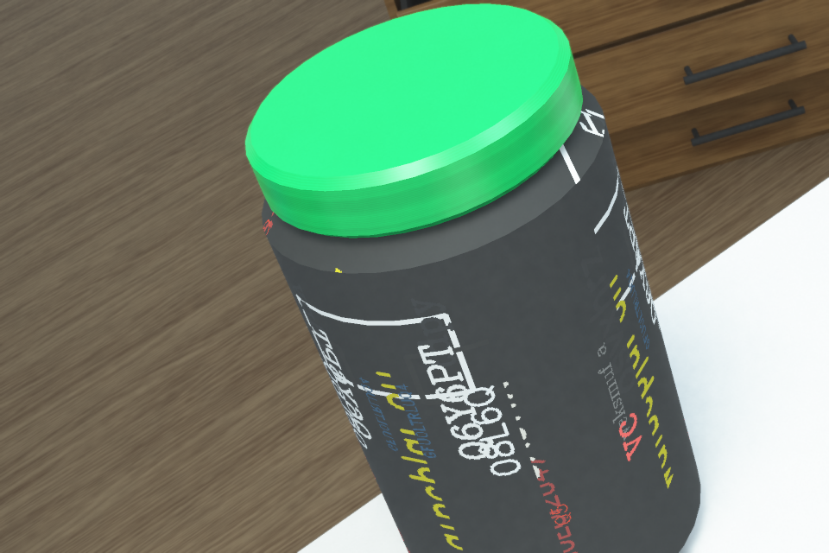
Please estimate how far the jar at pixel (477, 286) lies from point (69, 269).
My estimate is 211.3 centimeters.
Please estimate how far point (125, 465) lies from point (581, 307).
My estimate is 161.1 centimeters.
Please estimate how far point (664, 321) lies from point (634, 202).
My estimate is 155.5 centimeters.
Please estimate how far point (674, 453) lies from point (528, 503).
My estimate is 4.3 centimeters.
Camera-wise, point (664, 321) or the jar at pixel (477, 286), which is closer?
The jar at pixel (477, 286), by the look of it.
Camera distance of point (581, 307)?
Maybe 28.8 centimeters.
For this image, determine the depth of point (69, 269).
I'd estimate 230.4 centimeters.
How big is the depth gap between point (634, 202) and point (674, 453)?
Point (634, 202) is farther by 162.2 centimeters.
